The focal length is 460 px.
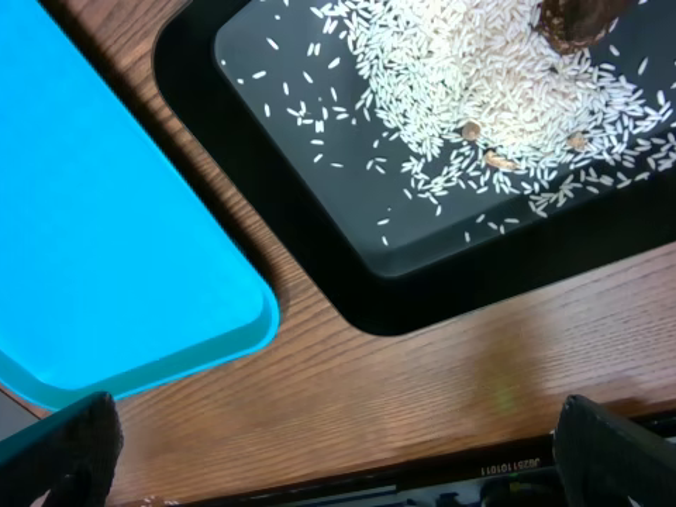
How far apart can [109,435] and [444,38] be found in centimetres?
18.9

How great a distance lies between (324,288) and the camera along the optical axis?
0.243m

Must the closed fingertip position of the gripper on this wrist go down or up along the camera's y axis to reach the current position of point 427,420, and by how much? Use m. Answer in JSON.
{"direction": "down", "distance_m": 0.097}

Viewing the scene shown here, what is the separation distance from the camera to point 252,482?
1.542ft

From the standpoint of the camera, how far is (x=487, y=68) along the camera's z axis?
199 mm

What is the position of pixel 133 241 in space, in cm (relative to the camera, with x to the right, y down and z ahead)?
(-13.5, -0.8, 29.9)

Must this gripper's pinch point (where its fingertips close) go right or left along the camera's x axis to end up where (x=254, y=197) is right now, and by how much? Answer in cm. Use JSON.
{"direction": "left", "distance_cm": 3.9}

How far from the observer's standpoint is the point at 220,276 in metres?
0.304

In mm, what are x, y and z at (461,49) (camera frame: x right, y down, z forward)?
(53, -88, 197)

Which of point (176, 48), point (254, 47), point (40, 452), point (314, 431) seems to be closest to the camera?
point (40, 452)

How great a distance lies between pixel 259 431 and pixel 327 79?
31.8 centimetres

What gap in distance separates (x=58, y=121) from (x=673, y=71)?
1.006 ft

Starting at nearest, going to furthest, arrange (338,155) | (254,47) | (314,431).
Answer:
(254,47), (338,155), (314,431)

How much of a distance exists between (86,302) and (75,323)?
3.2 centimetres

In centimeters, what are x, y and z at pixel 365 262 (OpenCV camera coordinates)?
(1.7, 0.5, 27.5)

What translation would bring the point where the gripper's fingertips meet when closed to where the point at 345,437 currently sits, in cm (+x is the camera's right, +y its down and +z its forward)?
(0.7, 12.4, 29.8)

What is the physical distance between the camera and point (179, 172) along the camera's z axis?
0.248 meters

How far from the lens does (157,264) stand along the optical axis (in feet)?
1.008

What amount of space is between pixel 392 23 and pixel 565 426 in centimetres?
17.2

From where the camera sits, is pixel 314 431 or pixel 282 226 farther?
pixel 314 431

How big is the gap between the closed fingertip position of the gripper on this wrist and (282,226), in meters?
0.146

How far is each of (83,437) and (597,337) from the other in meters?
0.289

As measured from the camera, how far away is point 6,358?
0.403m

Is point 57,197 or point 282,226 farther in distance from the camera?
point 57,197

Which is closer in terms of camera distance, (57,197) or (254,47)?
(254,47)

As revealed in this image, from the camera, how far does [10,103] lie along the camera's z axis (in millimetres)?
255

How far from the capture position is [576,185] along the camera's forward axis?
0.743 ft
